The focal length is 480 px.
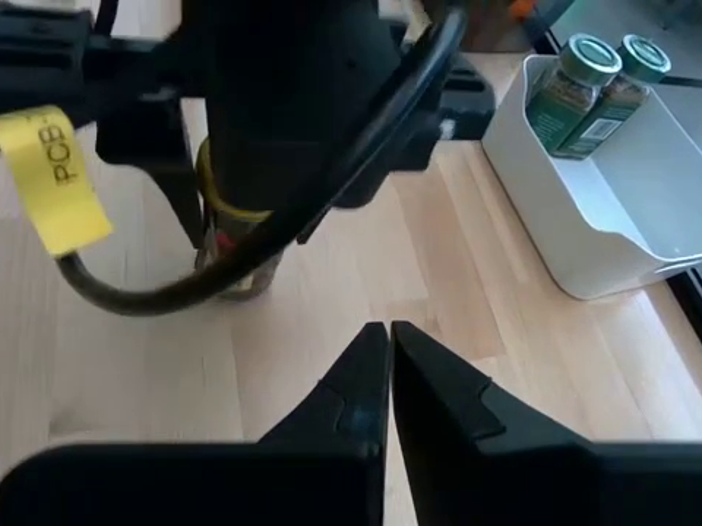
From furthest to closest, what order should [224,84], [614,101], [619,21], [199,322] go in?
[619,21]
[614,101]
[199,322]
[224,84]

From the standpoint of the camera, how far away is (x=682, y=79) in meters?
2.507

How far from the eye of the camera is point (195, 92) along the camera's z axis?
6.12 inches

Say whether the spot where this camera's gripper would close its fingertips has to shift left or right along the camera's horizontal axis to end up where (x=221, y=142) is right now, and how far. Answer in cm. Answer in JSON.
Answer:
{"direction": "left", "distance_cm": 4.0}

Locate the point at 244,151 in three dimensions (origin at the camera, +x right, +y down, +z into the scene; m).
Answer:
(-0.025, -0.026, 0.109)

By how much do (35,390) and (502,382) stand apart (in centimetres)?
27.8

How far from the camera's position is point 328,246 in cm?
33.5

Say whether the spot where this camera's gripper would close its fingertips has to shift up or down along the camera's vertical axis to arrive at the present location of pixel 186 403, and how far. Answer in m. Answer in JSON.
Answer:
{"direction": "down", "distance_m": 0.059}

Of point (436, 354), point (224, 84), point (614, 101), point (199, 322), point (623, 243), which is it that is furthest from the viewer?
point (614, 101)

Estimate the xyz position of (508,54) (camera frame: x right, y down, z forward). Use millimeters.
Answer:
(176, -233, 530)

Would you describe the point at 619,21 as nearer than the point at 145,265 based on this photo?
No

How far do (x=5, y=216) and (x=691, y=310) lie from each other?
516mm

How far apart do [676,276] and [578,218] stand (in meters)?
0.145

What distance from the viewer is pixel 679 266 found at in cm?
33.4

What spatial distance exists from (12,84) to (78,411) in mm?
172

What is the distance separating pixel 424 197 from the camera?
38.5 centimetres

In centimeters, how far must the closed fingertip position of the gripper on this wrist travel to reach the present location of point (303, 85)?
6.3

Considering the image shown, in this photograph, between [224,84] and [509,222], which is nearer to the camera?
[224,84]

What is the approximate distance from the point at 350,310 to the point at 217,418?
0.352 feet

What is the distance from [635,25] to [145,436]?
328.7cm

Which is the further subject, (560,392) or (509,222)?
(509,222)

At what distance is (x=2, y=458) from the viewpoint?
8.65 inches

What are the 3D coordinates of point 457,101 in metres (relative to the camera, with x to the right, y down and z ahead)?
(0.040, -0.061, 0.178)

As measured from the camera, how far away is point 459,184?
0.404m

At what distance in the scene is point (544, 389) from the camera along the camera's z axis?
1.083ft

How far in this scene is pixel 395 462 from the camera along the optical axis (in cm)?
27.6

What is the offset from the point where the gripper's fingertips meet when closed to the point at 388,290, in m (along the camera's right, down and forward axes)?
(0.018, 0.001, 0.222)
